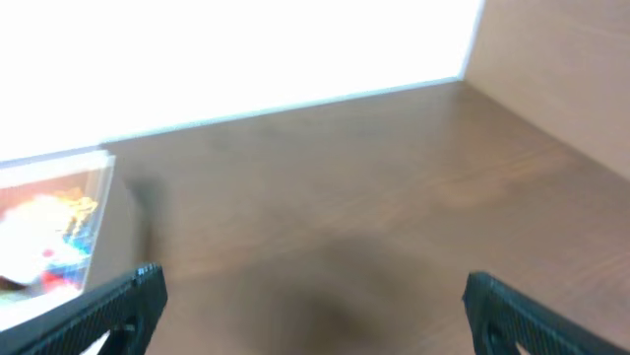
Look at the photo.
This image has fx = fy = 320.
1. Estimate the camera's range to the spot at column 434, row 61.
around 68.1 cm
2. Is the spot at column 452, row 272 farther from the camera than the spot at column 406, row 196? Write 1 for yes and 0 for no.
0
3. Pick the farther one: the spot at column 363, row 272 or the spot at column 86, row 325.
the spot at column 363, row 272
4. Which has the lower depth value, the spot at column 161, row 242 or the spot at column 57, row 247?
the spot at column 57, row 247
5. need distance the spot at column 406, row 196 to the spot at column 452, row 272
around 12.1 cm
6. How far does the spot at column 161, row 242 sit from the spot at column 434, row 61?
around 62.5 cm
